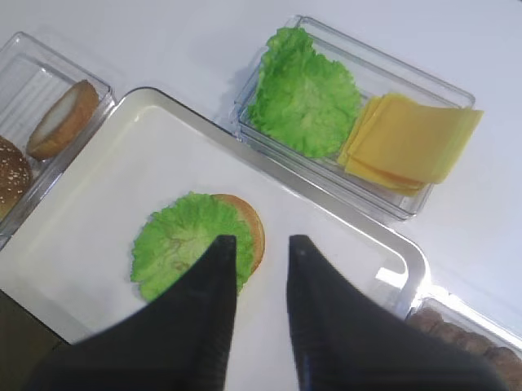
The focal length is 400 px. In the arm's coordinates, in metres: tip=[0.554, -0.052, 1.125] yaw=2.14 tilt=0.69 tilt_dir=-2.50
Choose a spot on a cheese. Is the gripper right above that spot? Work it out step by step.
Cheese: pixel (412, 142)
Going straight down, the gripper lands at: (276, 295)
Error right in the image ~ 0.130 m
Error up in the image ~ 0.140 m
Image right, in the arm's axes = (cos(yaw), sin(yaw)) = (cos(2.14), sin(2.14)) = (-0.539, 0.842)
Image up, in the arm's axes = (-sin(yaw), cos(yaw)) = (-0.842, -0.539)
Move = error right * image right + error up * image up = 0.130 * (-0.539, 0.842) + 0.140 * (-0.842, -0.539) = (-0.188, 0.034) m
Goal = tip + move = (0.554, -0.052) + (-0.188, 0.034) = (0.366, -0.018) m
Distance to move = sqrt((-0.188)**2 + 0.034**2) = 0.191 m
Lined up (within 0.02 m)? 0.191 >= 0.02, so no
